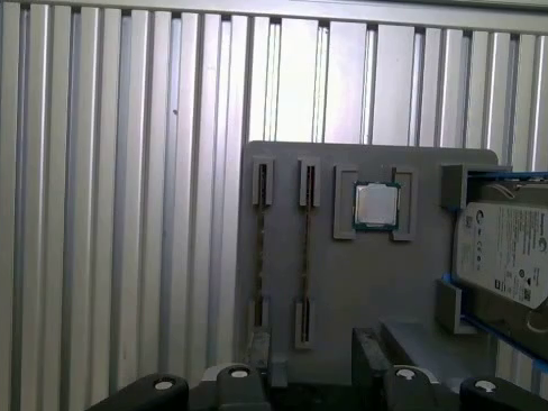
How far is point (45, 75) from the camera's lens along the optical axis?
0.354m

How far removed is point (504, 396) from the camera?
0.099 meters

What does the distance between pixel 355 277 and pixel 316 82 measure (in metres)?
0.161

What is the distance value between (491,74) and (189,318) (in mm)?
319

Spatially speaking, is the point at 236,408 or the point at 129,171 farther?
the point at 129,171

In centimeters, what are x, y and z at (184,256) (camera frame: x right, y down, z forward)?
(-7.2, 4.1, 36.2)

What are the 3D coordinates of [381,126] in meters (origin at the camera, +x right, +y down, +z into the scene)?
(0.087, -0.064, 0.359)

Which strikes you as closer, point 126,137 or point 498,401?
point 498,401

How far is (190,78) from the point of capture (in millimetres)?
355

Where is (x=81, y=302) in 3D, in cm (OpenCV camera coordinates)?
(-15.7, 7.9, 36.2)

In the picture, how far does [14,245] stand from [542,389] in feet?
1.502

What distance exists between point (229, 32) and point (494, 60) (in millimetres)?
218

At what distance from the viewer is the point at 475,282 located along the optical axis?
31.5 centimetres

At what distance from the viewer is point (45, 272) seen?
36.2cm

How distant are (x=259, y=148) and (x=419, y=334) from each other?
0.617ft

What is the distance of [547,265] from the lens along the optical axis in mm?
240

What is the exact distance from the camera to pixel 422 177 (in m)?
0.353

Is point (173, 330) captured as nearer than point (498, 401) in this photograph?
No

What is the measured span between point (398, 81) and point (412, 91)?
0.58 inches

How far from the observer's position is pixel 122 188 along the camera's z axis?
360 millimetres

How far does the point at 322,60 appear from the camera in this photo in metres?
0.358
